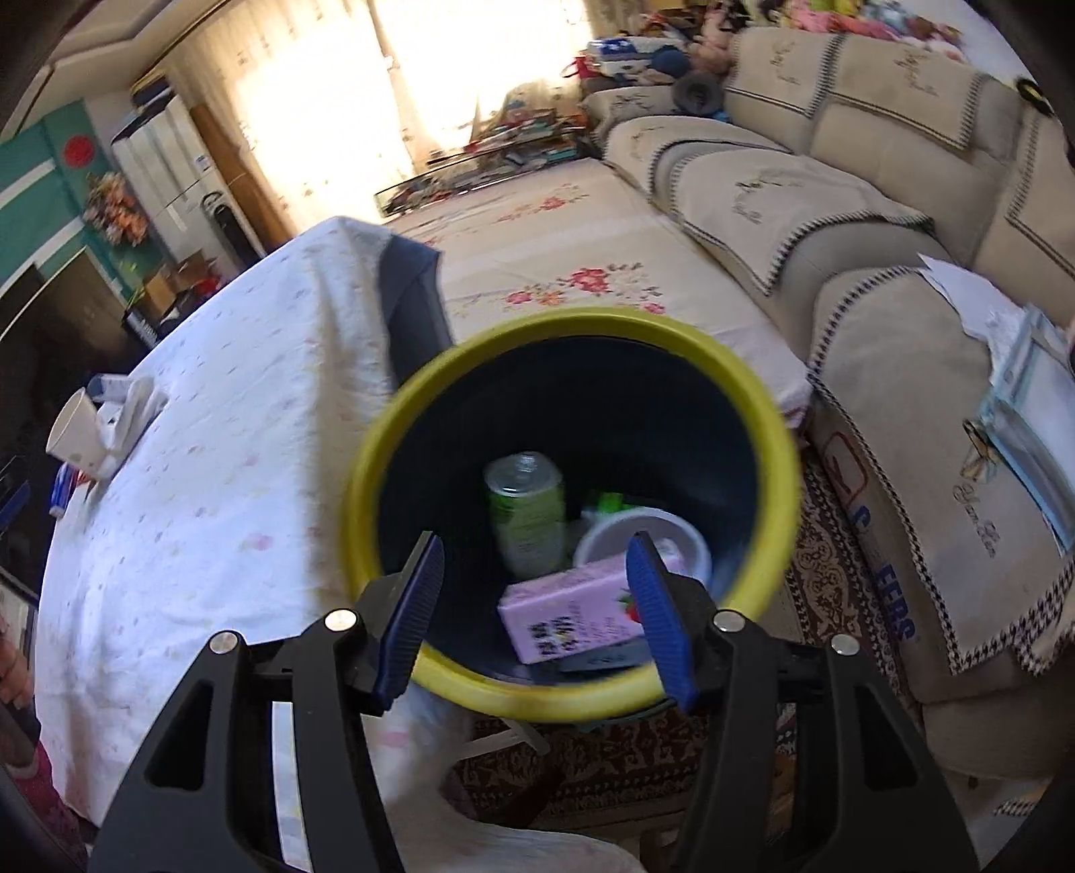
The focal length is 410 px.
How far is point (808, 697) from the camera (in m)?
0.06
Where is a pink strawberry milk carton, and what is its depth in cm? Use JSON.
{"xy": [572, 615], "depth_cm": 24.7}
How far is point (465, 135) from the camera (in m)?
2.11
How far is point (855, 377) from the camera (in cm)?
51.6
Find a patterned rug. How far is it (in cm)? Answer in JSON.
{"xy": [846, 537], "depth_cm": 69.0}
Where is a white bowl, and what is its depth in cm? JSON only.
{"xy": [611, 542], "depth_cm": 27.5}
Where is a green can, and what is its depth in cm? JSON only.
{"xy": [528, 514], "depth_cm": 29.6}
